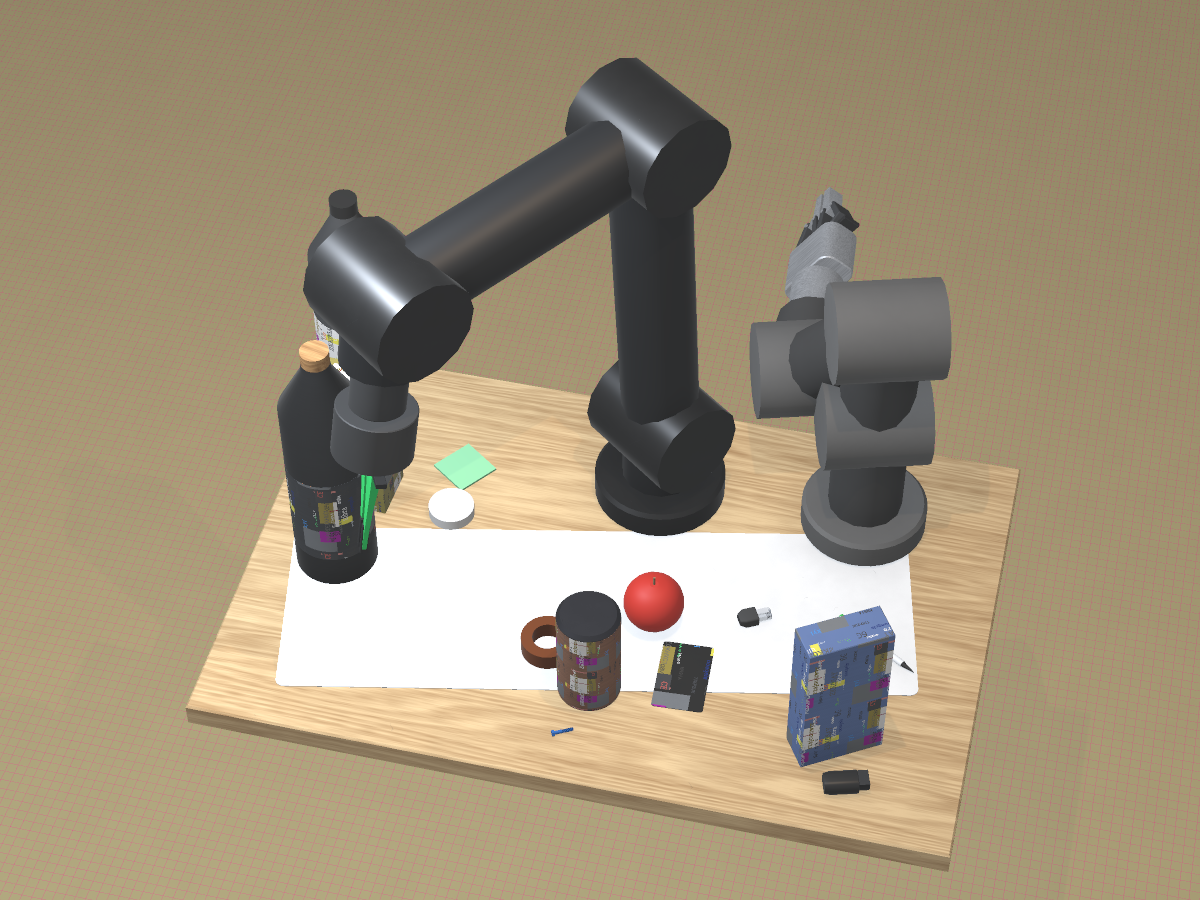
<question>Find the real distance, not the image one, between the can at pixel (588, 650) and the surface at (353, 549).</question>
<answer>Approximately 0.31 metres</answer>
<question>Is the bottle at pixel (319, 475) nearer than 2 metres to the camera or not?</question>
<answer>No</answer>
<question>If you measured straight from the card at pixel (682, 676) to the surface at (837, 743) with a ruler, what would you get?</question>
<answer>Approximately 0.19 metres</answer>
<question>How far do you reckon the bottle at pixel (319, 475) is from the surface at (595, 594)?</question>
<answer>Approximately 0.31 metres</answer>
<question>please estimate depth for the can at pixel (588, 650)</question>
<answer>Approximately 2.67 metres</answer>
